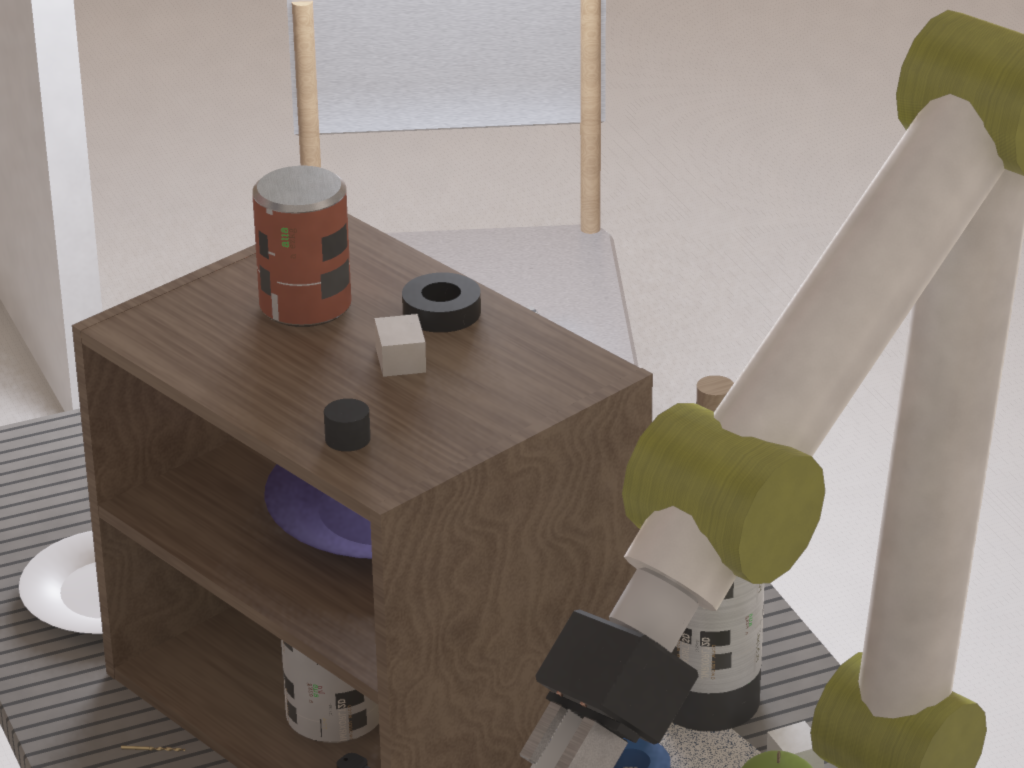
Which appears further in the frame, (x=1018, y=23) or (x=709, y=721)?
(x=1018, y=23)

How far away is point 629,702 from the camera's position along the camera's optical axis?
200.0 cm

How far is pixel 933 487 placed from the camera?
2.249 meters

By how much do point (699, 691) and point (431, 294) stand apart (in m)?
0.397

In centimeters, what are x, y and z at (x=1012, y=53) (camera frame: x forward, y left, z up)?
(210.7, -33.5, 22.1)

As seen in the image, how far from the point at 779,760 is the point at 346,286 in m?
0.507

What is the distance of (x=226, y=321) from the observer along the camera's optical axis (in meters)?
2.508

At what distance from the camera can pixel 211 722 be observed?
2.609 meters

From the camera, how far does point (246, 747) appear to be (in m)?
2.580

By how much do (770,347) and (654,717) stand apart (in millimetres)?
259

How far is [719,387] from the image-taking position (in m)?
2.480

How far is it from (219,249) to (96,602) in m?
2.508

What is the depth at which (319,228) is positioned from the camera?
2.452 m

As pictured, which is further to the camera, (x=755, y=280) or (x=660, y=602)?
(x=755, y=280)

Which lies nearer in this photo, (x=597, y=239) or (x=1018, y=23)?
(x=597, y=239)

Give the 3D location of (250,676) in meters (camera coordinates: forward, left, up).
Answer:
(2.662, 0.221, -0.248)

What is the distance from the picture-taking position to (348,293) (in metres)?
2.509
